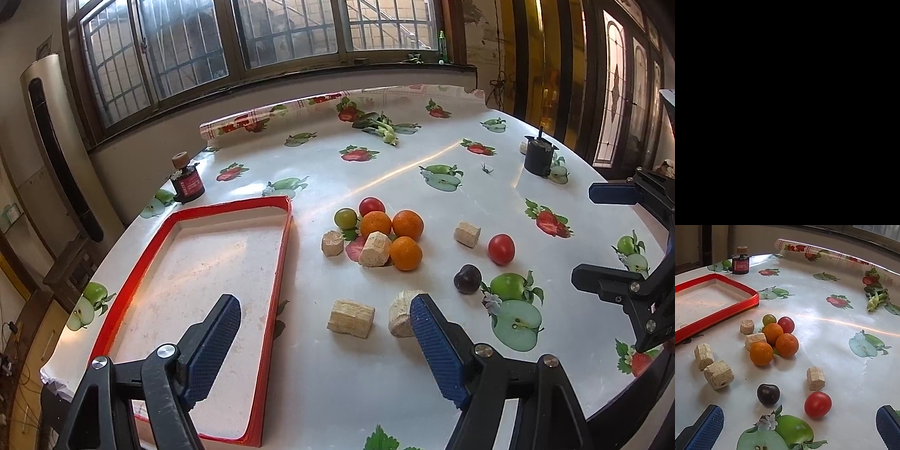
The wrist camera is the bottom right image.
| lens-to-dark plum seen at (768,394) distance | 8.6 inches. |
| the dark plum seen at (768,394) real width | 1.1 inches. |
